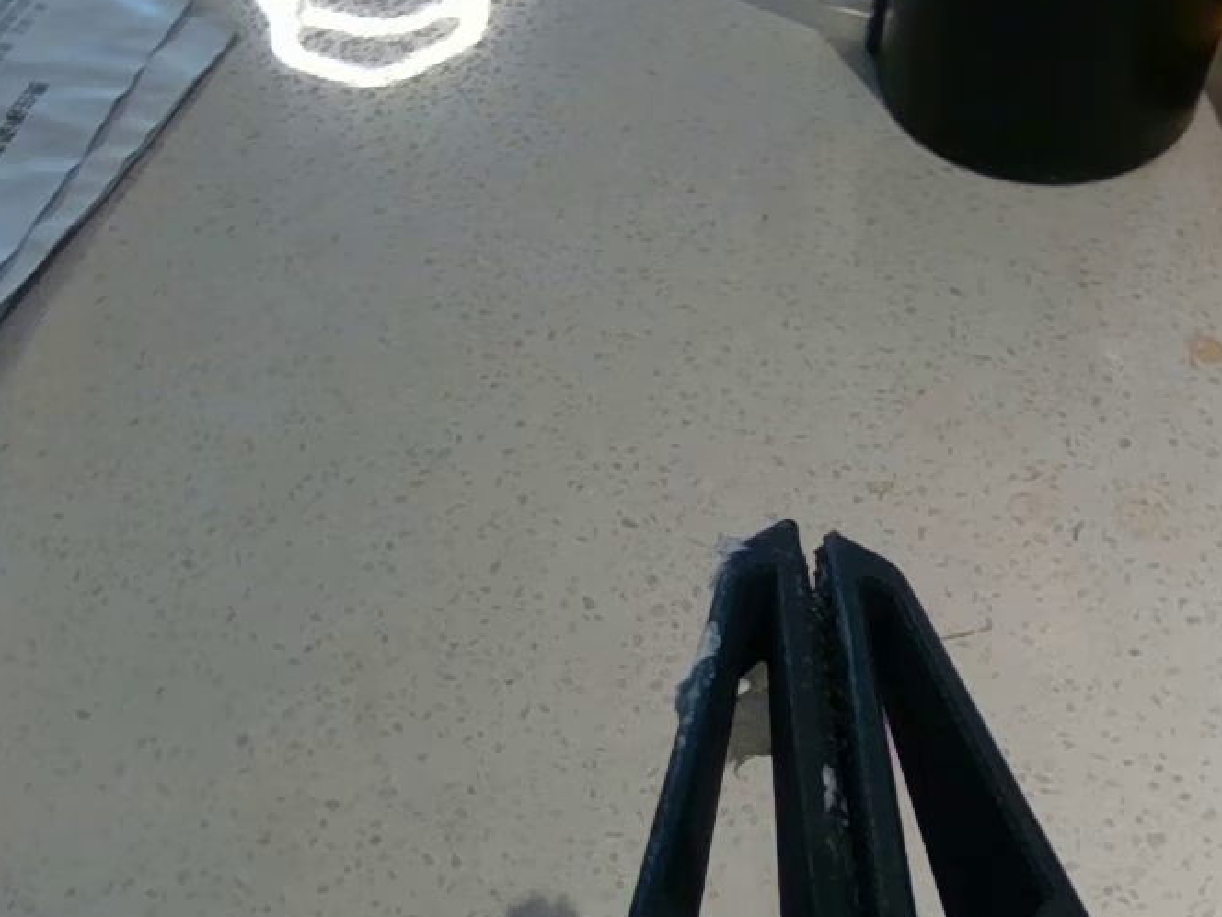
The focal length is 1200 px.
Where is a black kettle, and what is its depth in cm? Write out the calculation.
Pixel: (1044, 41)
Opposite edges: (875, 62), (1210, 62)
Apparent size = 1210 − 875 = 335 px
True size ≈ 12.6 cm
Depth = focal length × true size ÷ apparent size = 1200 × 12.6 ÷ 335 = 45.1 cm
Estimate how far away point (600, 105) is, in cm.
49.5
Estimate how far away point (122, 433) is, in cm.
41.5
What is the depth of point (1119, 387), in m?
0.421
